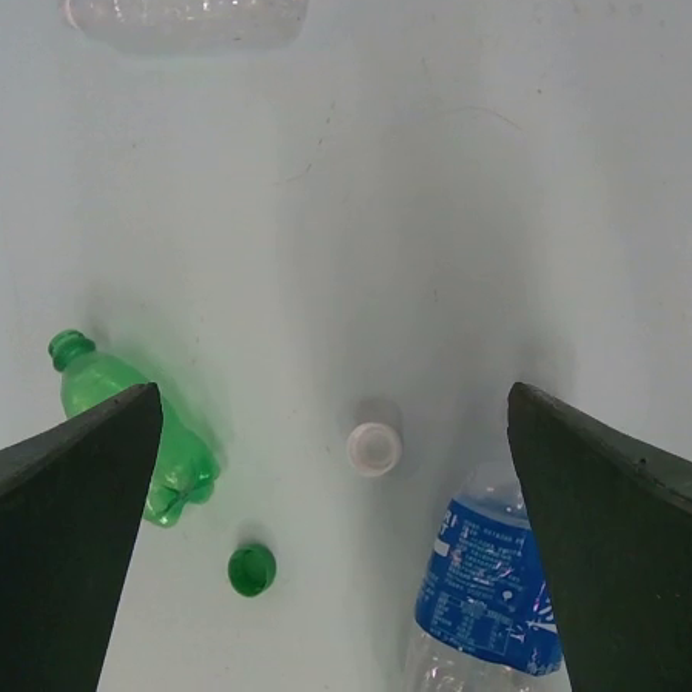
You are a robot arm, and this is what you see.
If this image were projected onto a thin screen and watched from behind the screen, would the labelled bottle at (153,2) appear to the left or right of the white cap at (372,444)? right
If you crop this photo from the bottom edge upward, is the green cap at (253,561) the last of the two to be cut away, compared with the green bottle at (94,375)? no
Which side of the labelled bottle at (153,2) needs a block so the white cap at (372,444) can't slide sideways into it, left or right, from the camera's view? right
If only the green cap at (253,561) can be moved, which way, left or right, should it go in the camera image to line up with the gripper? right
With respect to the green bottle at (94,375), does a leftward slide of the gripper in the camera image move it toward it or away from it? toward it
